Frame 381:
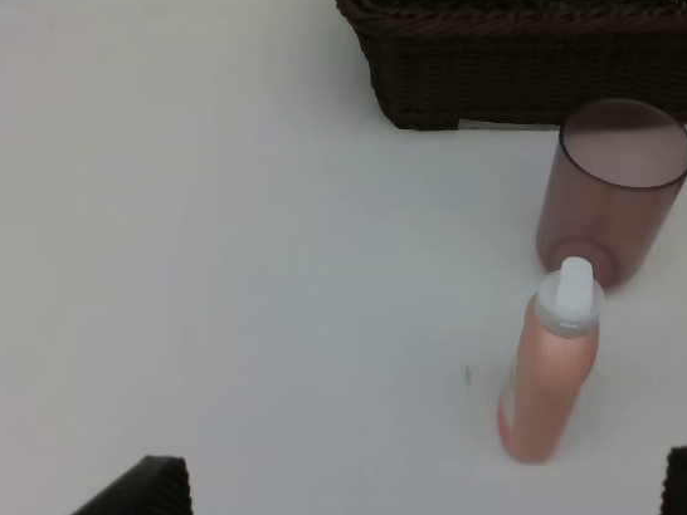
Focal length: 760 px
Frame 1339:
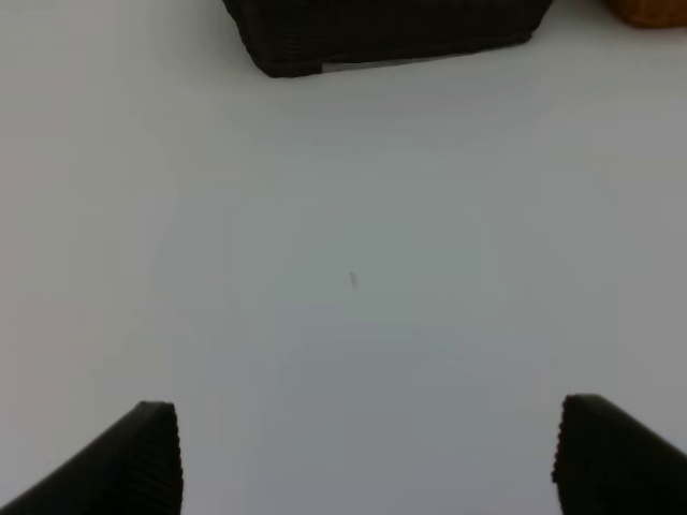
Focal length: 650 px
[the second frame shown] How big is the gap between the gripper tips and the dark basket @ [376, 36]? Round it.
approx. 43cm
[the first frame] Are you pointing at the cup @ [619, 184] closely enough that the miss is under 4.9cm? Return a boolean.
false
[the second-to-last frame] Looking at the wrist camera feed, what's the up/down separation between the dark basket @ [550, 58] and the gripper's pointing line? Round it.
up 2cm
